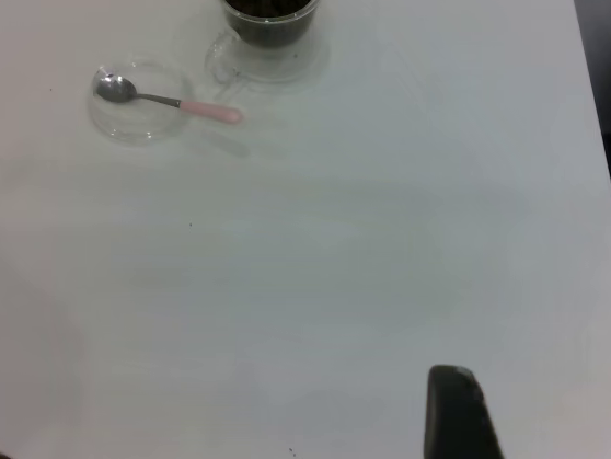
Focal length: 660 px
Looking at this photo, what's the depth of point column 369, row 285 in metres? Maybe 0.498 meters.
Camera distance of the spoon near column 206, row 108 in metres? I'd say 0.570 meters.
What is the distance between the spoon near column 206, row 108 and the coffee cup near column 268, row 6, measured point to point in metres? Estimated: 0.100 meters.
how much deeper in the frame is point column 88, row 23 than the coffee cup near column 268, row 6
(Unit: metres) Point column 88, row 23 is 0.085 meters farther back.
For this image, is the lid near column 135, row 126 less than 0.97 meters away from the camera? yes
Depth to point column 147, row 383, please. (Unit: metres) Looks like 0.458 meters.
